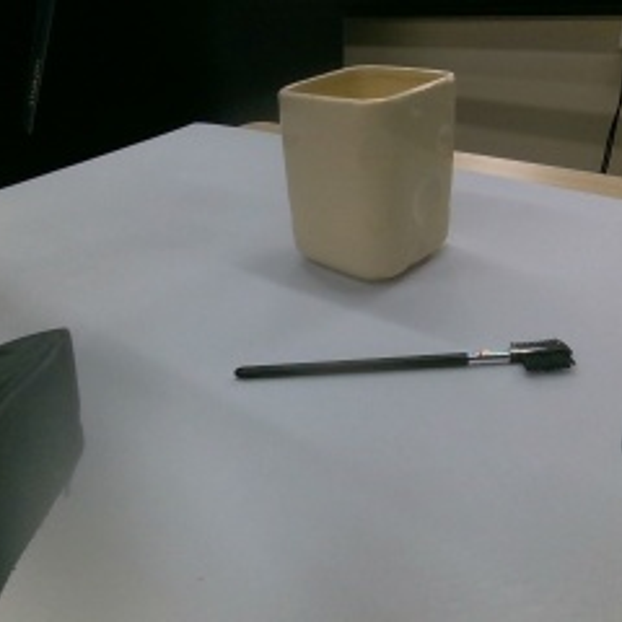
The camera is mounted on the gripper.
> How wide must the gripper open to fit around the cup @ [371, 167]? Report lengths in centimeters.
Around 10 cm across.
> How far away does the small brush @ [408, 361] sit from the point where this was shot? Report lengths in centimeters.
Looks like 27 cm.
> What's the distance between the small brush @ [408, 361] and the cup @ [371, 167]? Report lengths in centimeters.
Roughly 10 cm in a straight line.
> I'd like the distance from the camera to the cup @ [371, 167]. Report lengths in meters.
It's about 0.30 m away.
